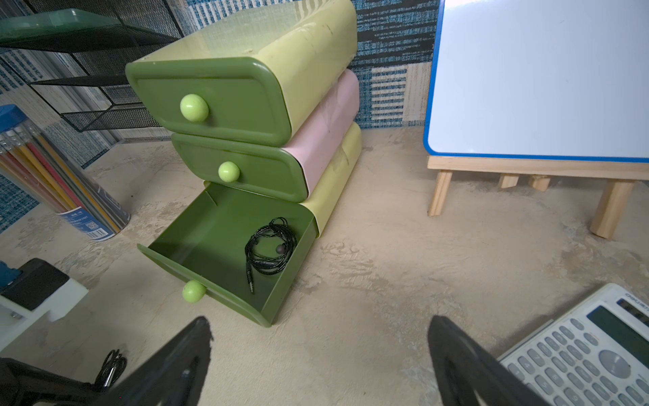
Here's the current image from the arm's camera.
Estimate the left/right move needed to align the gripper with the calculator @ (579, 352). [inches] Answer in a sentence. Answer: With respect to the gripper tips, the lateral displacement of the calculator @ (579, 352) is 8.8 inches right.
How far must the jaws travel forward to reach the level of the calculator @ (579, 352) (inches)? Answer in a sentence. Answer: The axial distance from the jaws to the calculator @ (579, 352) is 2.4 inches.
